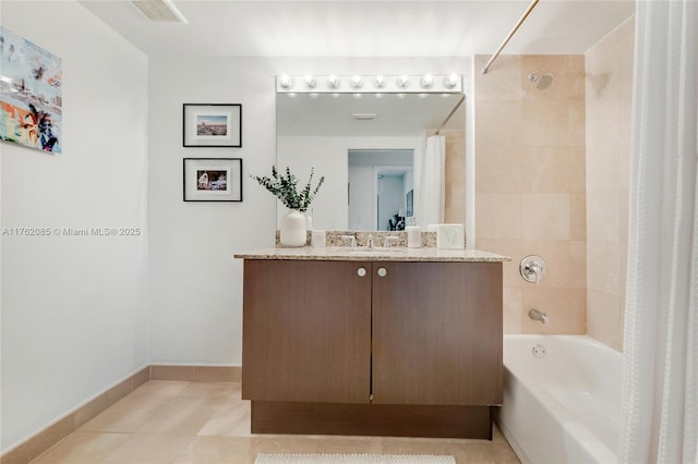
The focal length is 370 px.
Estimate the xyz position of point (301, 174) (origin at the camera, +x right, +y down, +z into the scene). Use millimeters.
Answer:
(-314, -379, 2465)

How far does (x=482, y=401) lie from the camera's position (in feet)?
5.75

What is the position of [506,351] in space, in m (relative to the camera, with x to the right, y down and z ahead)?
(0.94, 0.71, 2.22)

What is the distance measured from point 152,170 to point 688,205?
2695 millimetres

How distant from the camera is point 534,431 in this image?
1.55m

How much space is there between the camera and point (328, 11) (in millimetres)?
1950

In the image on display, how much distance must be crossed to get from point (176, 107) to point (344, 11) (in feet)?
4.27

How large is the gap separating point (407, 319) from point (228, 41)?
6.43 ft

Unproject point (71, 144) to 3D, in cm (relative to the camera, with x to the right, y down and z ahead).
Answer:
(-140, -44, 188)

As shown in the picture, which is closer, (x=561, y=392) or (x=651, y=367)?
(x=651, y=367)

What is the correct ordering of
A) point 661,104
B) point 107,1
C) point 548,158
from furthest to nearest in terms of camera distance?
point 548,158, point 107,1, point 661,104

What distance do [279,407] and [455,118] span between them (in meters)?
2.03

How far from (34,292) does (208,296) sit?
38.4 inches

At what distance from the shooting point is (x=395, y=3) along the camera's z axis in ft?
6.20

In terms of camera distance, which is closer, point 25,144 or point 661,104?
point 661,104

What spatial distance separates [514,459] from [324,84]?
233cm

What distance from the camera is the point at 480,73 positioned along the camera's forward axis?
7.81ft

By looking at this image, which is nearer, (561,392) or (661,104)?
(661,104)

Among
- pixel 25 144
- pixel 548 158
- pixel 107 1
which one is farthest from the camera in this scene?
pixel 548 158

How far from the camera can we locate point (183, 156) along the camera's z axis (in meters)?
2.50

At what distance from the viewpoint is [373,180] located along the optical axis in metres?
2.43

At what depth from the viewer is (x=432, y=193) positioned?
8.00ft

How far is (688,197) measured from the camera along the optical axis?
0.84 meters
